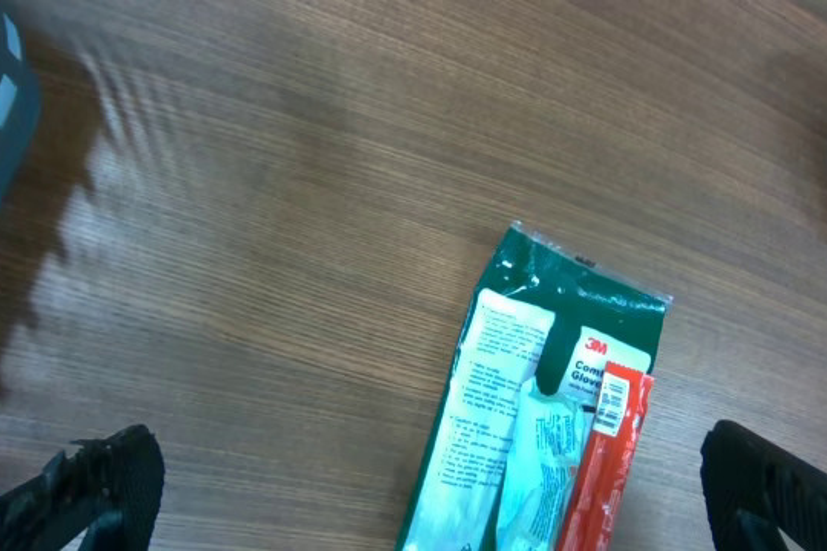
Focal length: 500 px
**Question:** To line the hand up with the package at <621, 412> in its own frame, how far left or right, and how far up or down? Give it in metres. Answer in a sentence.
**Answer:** To center the package at <621, 412> on the tool axis, the gripper moves 0.113 m to the right and 0.146 m down.

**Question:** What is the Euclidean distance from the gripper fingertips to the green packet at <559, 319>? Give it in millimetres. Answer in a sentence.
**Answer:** The distance from the fingertips to the green packet at <559, 319> is 232 mm.

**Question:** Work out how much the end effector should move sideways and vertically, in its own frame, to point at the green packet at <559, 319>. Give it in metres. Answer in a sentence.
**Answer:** The alignment correction needed for the green packet at <559, 319> in gripper coordinates is 0.073 m to the right and 0.090 m down.

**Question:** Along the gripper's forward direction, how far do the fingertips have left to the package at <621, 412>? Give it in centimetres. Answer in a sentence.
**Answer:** The remaining forward travel before the fingers are even with the package at <621, 412> is 17.7 cm.

